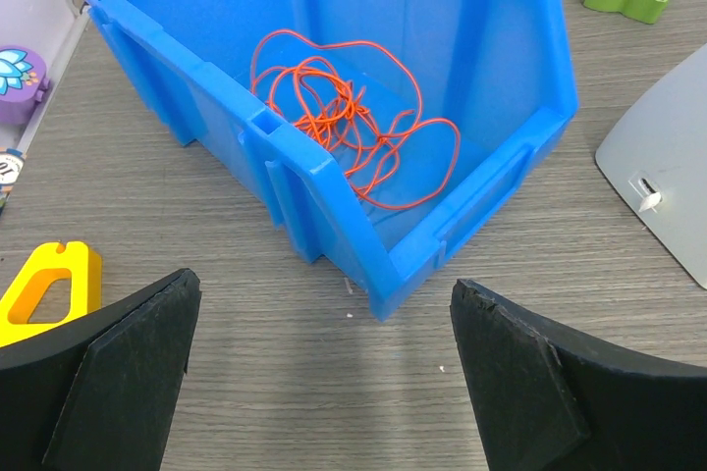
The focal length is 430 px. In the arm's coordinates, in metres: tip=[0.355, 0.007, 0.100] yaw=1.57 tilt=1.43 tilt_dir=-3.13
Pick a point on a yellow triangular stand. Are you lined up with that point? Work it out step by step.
Yellow triangular stand: at (57, 262)
Going straight down, the gripper lands at: (344, 359)
Gap right in the picture ≈ -0.169 m
Gap up in the picture ≈ 0.056 m
Picture right, in the arm's axes = (cos(yaw), sin(yaw)) = (cos(1.57), sin(1.57)) = (0.001, 1.000)
Picture up, in the arm's axes = (-sin(yaw), cos(yaw)) = (-1.000, 0.001)
Move = gap right × picture right + gap up × picture up = -0.169 × (0.001, 1.000) + 0.056 × (-1.000, 0.001) = (-0.056, -0.169) m
New position = tip + move = (0.355, 0.007) + (-0.056, -0.169) = (0.299, -0.162) m
Length of the move = √((-0.056)² + (-0.169)²) = 0.178 m
Lined up (within 0.02 m)? 0.178 ≥ 0.02, so no
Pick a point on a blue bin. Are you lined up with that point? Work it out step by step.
Blue bin: at (482, 48)
Going straight down, the gripper lands at: (344, 359)
Gap right in the picture ≈ 0.083 m
Gap up in the picture ≈ 0.143 m
Picture right, in the arm's axes = (cos(yaw), sin(yaw)) = (cos(1.57), sin(1.57)) = (0.001, 1.000)
Picture up, in the arm's axes = (-sin(yaw), cos(yaw)) = (-1.000, 0.001)
Move = gap right × picture right + gap up × picture up = 0.083 × (0.001, 1.000) + 0.143 × (-1.000, 0.001) = (-0.143, 0.083) m
New position = tip + move = (0.355, 0.007) + (-0.143, 0.083) = (0.212, 0.090) m
Length of the move = √((-0.143)² + 0.083²) = 0.165 m
Lined up (within 0.02 m)? 0.165 ≥ 0.02, so no
